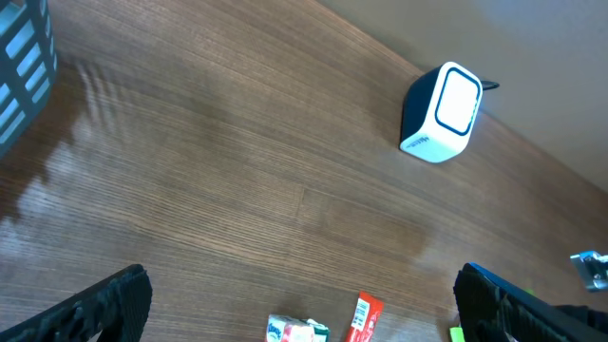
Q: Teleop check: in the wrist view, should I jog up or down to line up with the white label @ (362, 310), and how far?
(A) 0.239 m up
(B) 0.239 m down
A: (B) 0.239 m down
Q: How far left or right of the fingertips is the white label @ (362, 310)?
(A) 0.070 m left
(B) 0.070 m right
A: (B) 0.070 m right
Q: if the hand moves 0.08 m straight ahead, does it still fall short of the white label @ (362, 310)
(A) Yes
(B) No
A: (A) Yes
